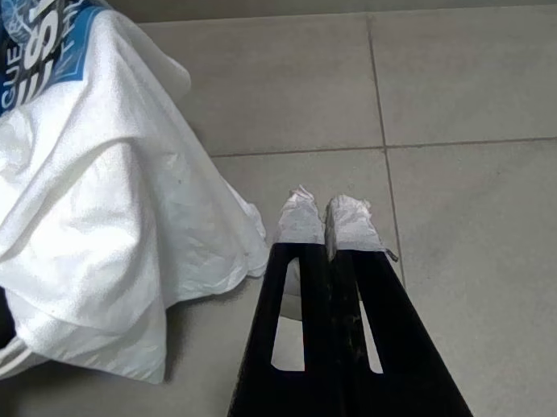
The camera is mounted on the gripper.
| range the surface at column 324, row 171 to the surface at column 118, row 165 | 44.8 cm. |
| depth to the surface at column 439, row 291 | 65.5 cm. |
| the surface at column 474, row 81 z-depth | 76.0 cm. |
